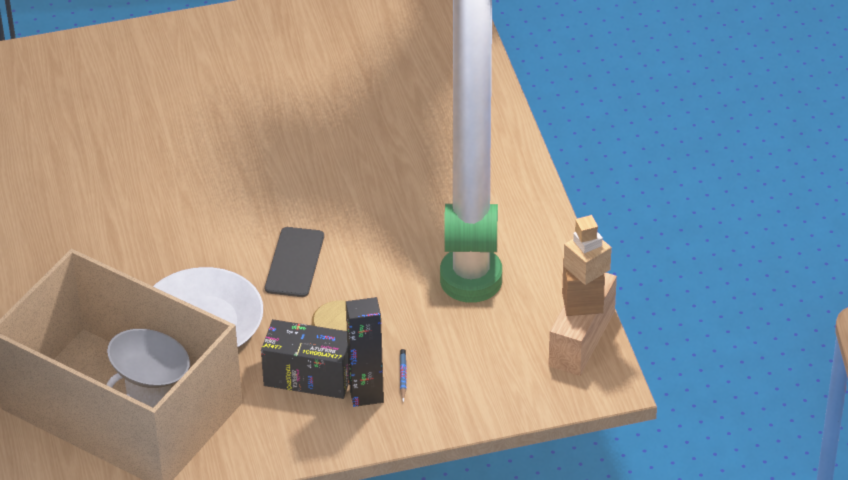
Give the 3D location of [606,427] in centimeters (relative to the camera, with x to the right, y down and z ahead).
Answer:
(27.3, 28.0, 407.7)

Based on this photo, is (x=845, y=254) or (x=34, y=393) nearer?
(x=34, y=393)

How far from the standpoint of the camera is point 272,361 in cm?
406.7

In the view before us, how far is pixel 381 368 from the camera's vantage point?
403.0 centimetres

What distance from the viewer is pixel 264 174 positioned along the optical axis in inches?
174.80

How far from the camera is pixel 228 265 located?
4294 millimetres

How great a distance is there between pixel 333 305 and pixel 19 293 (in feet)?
1.634

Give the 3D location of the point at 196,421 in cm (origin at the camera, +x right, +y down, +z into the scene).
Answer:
(-33.2, 26.5, 397.7)

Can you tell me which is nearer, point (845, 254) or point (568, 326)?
point (568, 326)

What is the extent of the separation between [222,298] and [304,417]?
10.94 inches

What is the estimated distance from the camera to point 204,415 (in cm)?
399.3

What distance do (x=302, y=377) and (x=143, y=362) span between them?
0.793 ft

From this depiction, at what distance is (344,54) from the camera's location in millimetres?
4648

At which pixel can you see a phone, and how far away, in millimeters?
(294, 262), 4285 millimeters

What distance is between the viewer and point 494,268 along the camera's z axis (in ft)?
13.887

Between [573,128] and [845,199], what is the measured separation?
1.828ft

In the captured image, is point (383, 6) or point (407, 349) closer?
point (407, 349)

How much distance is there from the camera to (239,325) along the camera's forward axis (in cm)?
419.3
